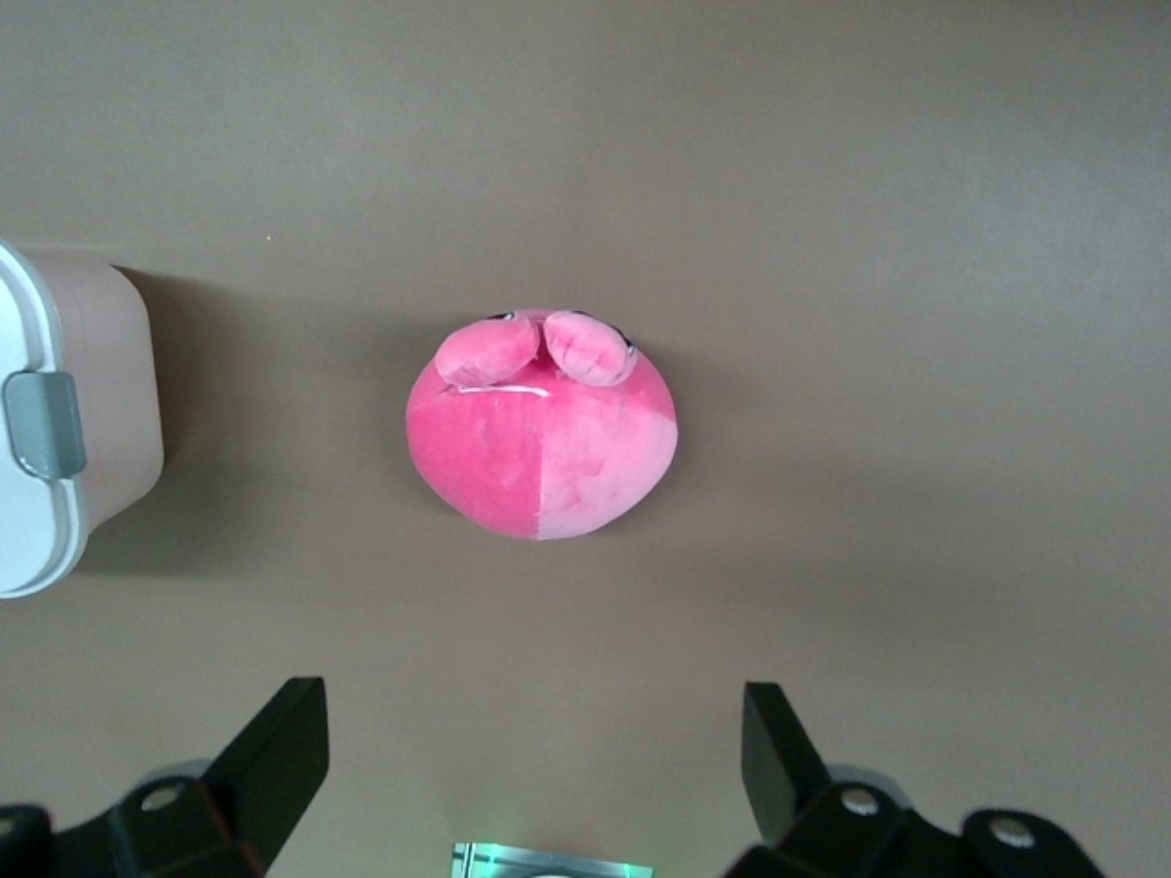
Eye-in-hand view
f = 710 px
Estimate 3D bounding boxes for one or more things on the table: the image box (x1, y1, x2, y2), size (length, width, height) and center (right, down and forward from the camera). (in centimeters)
1. pink plush toy: [406, 309, 677, 540], [15.9, 15.7, 16.7], [-2.6, -1.2, 48.3] cm

